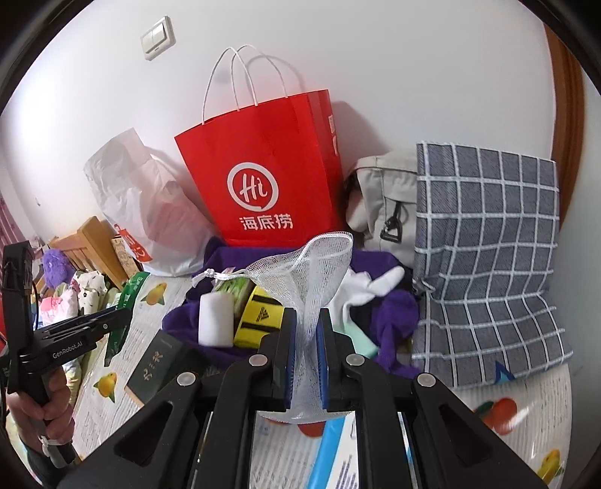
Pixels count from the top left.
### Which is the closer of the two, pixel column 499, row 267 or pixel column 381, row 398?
Pixel column 381, row 398.

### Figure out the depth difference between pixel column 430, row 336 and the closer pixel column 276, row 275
8.4 centimeters.

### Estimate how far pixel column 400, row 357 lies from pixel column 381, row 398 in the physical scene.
24.1 centimeters.

